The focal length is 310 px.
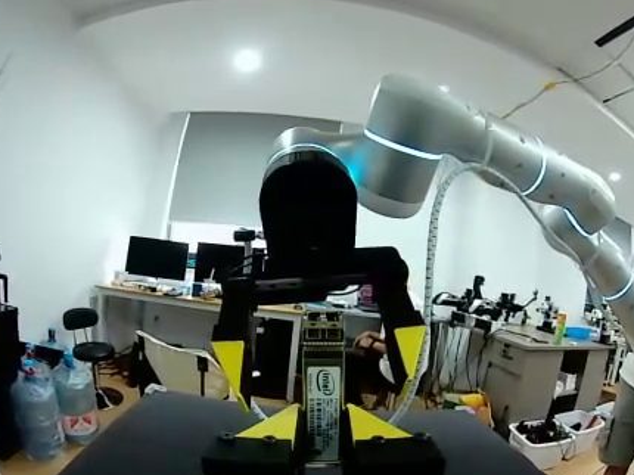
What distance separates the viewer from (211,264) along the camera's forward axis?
265.8 centimetres

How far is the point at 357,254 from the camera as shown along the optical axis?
0.227 metres

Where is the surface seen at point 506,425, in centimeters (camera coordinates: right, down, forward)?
(115.9, 108.0, 135.6)

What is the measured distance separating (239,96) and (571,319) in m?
4.423

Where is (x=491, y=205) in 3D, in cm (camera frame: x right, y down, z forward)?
(187.9, -41.0, 299.1)

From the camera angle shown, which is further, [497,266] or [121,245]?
[497,266]

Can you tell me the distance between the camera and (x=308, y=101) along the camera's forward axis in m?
2.714

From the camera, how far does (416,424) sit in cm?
48.6

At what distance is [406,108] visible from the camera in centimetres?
30.0

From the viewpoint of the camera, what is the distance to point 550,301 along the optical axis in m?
2.252

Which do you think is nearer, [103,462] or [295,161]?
[295,161]

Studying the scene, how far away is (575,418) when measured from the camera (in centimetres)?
132.0

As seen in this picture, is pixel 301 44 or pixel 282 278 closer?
pixel 282 278

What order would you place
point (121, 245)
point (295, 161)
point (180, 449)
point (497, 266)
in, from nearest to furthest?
point (295, 161)
point (180, 449)
point (121, 245)
point (497, 266)

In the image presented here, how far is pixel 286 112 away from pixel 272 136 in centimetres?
28.8

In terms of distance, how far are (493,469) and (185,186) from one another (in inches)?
130.83

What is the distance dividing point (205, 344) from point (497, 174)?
2.997 m

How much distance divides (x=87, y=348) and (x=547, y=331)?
11.976 ft

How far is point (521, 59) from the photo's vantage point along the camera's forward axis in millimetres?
1438

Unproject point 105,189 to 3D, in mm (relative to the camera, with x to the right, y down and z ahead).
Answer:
(-1835, -500, 2248)

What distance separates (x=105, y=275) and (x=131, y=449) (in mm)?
2613

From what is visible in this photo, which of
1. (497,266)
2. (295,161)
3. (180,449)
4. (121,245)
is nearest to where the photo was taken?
(295,161)

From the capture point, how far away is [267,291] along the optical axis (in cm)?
21.9
